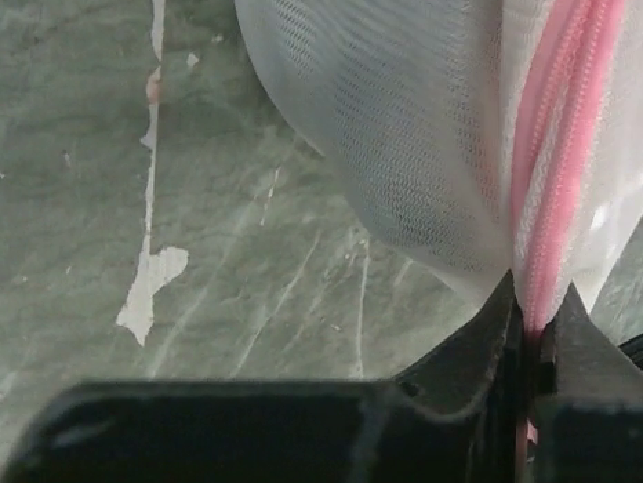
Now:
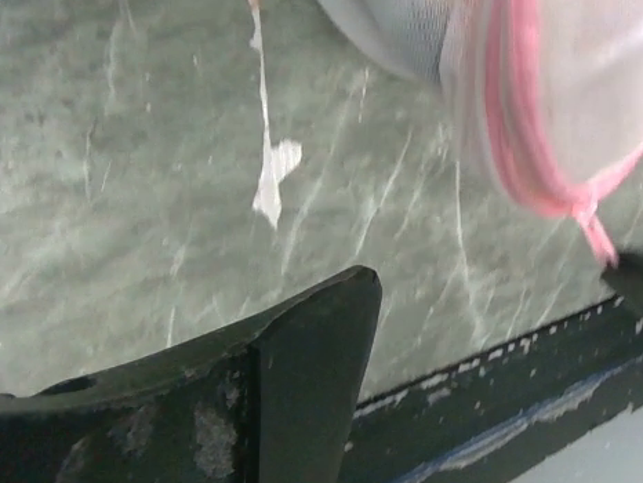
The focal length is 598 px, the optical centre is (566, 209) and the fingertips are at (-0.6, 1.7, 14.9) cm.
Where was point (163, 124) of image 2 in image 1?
[10, 230]
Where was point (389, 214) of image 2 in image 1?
[282, 324]
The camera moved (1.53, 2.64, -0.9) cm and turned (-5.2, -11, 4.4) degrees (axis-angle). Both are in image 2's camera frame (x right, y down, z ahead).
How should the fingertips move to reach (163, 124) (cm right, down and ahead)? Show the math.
Same point in image 1: (10, 230)
Lens distortion: small
Without the rotation = (10, 230) rotated by (5.2, 11, -4.4) degrees = (195, 209)
Shift in y = 209 − 124 = 85 px
Pixels from centre = 209 − 209 = 0 px
Depth = (focal length × move down − pixels from centre × move ahead) ÷ shift = (598 × 2.64 − 0 × (-0.9)) ÷ 85 = (1578.72 − 0) ÷ 85 = 1578.72 ÷ 85 = 18.6 cm
Right of the camera ≈ -12.7 cm
Down from the camera ≈ -2.7 cm
Offset = (right, down, depth) − fingertips = (-12.7, -2.7, 18.6) − (-0.6, 1.7, 14.9) = (-12.1, -4.4, 3.7) cm
Between the fingers? no
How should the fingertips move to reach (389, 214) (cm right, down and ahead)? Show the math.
Same point in image 1: (282, 324)
Lens distortion: small
Without the rotation = (282, 324) rotated by (5.2, 11, -4.4) degrees = (422, 278)
Shift in y = 278 − 214 = 64 px
Pixels from centre = 278 − 209 = 69 px
Depth = (focal length × move down − pixels from centre × move ahead) ÷ shift = (598 × 2.64 − 69 × (-0.9)) ÷ 64 = (1578.72 − (-62.1)) ÷ 64 = 1640.82 ÷ 64 = 25.6 cm
Right of the camera = (x − centre x) × depth ÷ focal length = (389 − 566) × 25.6 ÷ 598 = -7.6 cm
Down from the camera = (y − centre y) × depth ÷ focal length = (214 − 209) × 25.6 ÷ 598 = 0.2 cm
Offset = (right, down, depth) − fingertips = (-7.6, 0.2, 25.6) − (-0.6, 1.7, 14.9) = (-7.0, -1.5, 10.7) cm
Between the fingers? no
